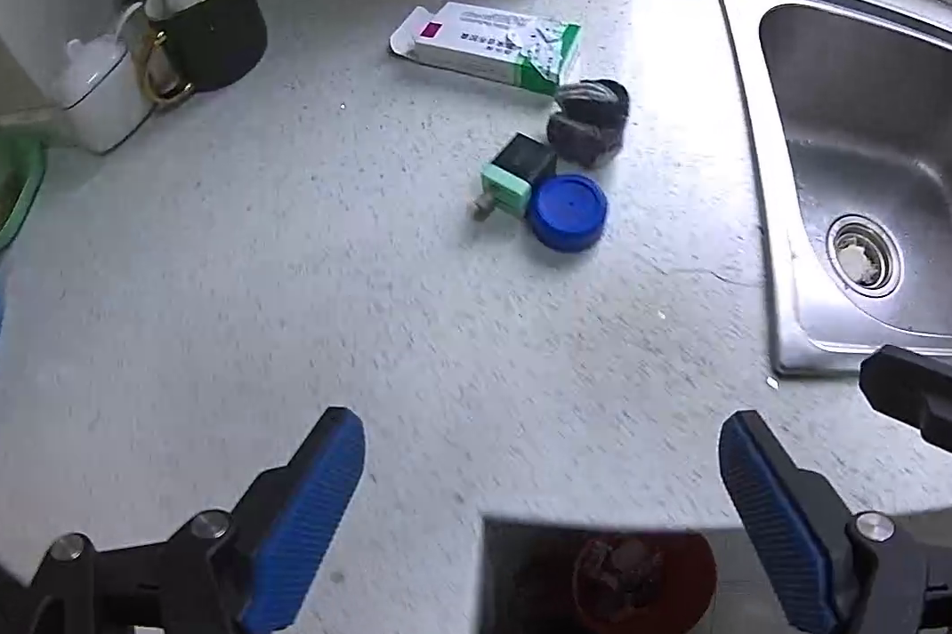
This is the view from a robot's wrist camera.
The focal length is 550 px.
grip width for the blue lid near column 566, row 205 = 1.7 inches
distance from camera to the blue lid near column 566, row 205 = 12.4 inches
